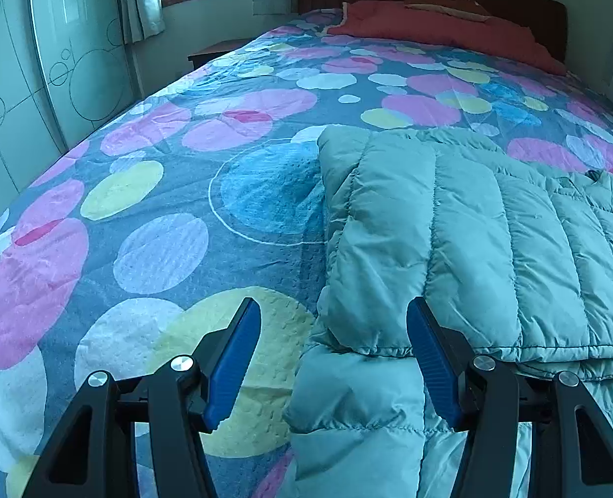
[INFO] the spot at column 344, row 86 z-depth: 18.1 inches.
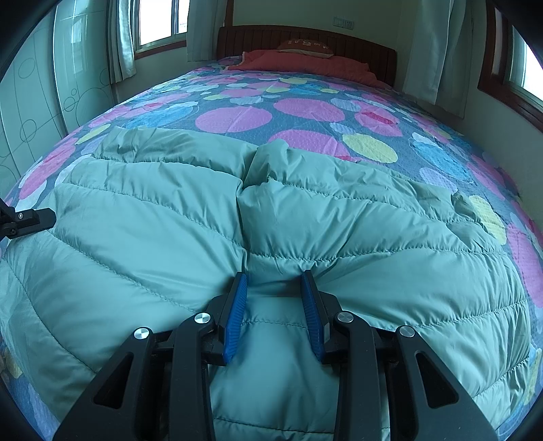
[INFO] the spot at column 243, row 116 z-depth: 13.0 inches.
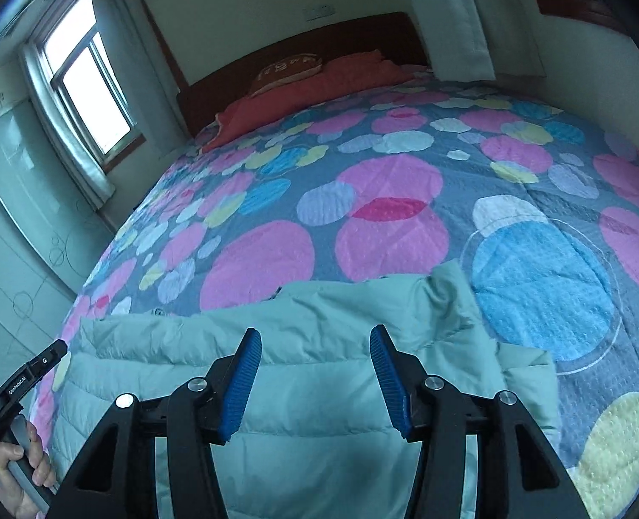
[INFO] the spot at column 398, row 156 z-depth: 14.1 inches.
